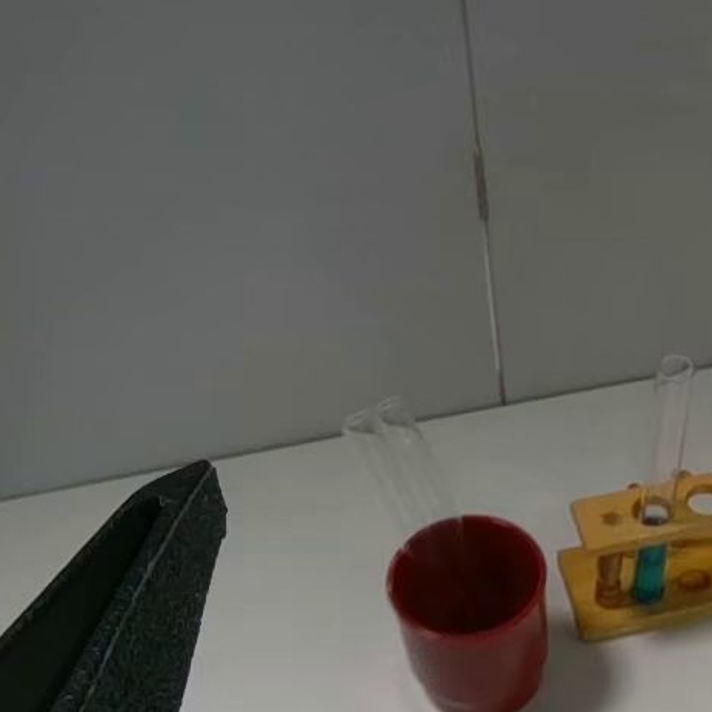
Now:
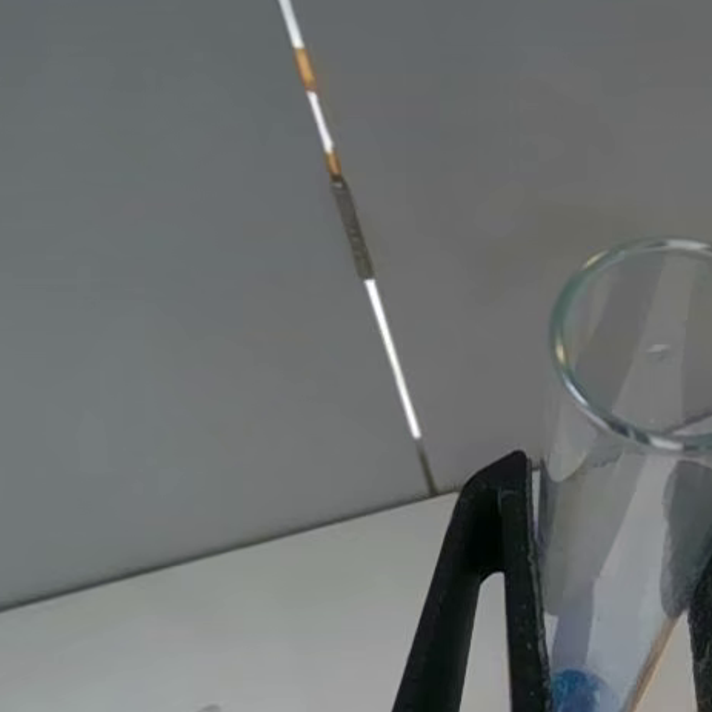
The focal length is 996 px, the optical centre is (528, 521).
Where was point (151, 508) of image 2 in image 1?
[315, 383]
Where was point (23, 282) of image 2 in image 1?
[287, 193]
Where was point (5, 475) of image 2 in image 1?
[232, 340]
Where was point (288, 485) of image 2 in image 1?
[408, 376]
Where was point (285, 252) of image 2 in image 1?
[439, 191]
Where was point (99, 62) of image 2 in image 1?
[365, 59]
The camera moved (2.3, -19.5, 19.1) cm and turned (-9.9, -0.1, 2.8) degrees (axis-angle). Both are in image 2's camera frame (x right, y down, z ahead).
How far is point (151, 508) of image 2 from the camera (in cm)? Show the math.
Same point in image 1: (315, 383)
Lens distortion: small
Without the rotation = (315, 383) rotated by (9.9, 0.1, -2.8) degrees = (297, 213)
Shift in y = 213 − 508 = -295 px
Pixels from centre = 213 − 521 = -308 px
Depth = (focal length × move down − pixels from centre × move ahead) / shift = (996 × (-19.5) − (-308) × 19.1) / (-295) = (-19422 − (-5882.8)) / (-295) = -13539.2 / (-295) = 45.9 cm
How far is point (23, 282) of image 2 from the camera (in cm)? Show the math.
Same point in image 1: (287, 193)
Lens distortion: small
Without the rotation = (287, 193) rotated by (9.9, 0.1, -2.8) degrees = (249, 2)
Shift in y = 2 − 282 = -280 px
Pixels from centre = 2 − 521 = -519 px
Depth = (focal length × move down − pixels from centre × move ahead) / shift = (996 × (-19.5) − (-519) × 19.1) / (-280) = (-19422 − (-9912.9)) / (-280) = -9509.1 / (-280) = 34.0 cm
